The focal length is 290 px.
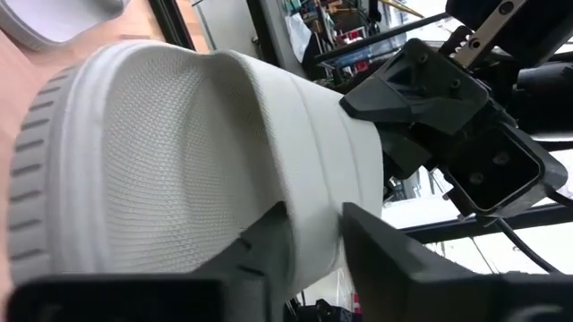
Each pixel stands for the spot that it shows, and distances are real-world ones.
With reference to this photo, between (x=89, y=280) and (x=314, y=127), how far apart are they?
9.3 centimetres

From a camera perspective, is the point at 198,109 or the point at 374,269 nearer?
the point at 374,269

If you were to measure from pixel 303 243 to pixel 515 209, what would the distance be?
158 millimetres

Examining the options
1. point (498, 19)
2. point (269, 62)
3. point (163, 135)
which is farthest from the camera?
point (269, 62)

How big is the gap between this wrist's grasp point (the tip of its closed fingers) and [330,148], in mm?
28

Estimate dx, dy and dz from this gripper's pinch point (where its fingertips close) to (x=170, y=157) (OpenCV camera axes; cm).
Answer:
(-5.6, -2.1, 0.4)

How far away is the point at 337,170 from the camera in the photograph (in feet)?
0.39

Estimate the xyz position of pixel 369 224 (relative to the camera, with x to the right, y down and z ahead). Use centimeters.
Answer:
(2.3, 1.7, 8.4)

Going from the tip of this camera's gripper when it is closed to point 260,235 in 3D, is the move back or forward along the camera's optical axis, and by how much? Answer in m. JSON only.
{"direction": "back", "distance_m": 0.034}

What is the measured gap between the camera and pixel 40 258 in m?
0.07

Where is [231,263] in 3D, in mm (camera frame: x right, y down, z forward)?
(-12, 21, 62)

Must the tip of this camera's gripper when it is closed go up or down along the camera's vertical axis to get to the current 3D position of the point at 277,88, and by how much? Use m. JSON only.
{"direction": "up", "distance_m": 0.048}

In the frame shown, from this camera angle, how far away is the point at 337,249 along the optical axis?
11.4 cm

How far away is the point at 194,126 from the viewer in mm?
125

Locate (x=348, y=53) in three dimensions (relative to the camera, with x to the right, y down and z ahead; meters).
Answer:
(0.193, -0.358, 0.937)

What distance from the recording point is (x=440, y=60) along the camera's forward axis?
0.537ft

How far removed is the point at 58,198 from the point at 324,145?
0.09 metres

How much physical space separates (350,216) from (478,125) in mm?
142

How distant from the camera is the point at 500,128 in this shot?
0.17 metres

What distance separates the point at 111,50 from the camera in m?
0.10

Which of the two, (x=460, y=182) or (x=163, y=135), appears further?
(x=460, y=182)

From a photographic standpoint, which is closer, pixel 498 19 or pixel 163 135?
pixel 163 135

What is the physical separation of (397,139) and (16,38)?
0.41m

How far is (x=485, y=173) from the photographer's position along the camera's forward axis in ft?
0.59

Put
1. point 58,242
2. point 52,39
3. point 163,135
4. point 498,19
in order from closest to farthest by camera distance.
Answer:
point 58,242 < point 163,135 < point 498,19 < point 52,39

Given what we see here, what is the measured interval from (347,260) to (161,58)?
9.9 cm

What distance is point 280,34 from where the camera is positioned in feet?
3.07
